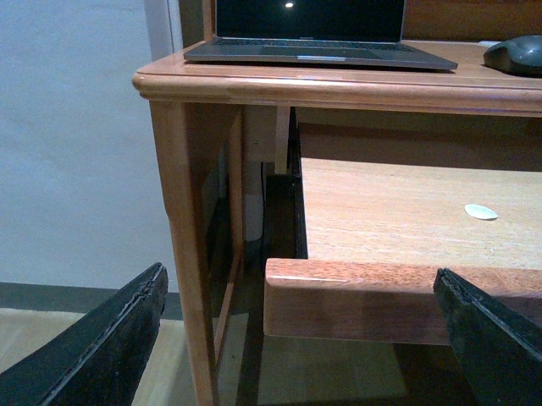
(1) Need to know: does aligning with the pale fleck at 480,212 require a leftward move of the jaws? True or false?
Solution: false
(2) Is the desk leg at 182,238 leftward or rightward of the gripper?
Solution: left
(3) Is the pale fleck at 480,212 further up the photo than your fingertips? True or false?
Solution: true
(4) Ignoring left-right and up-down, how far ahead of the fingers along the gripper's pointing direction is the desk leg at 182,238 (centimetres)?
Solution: about 27.5 cm
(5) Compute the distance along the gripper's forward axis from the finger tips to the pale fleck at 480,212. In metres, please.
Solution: about 0.164 m
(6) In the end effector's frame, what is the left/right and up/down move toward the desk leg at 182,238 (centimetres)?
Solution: left 12.0 cm, down 17.8 cm
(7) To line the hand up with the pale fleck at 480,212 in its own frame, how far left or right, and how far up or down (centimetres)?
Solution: right 16.8 cm, down 7.5 cm
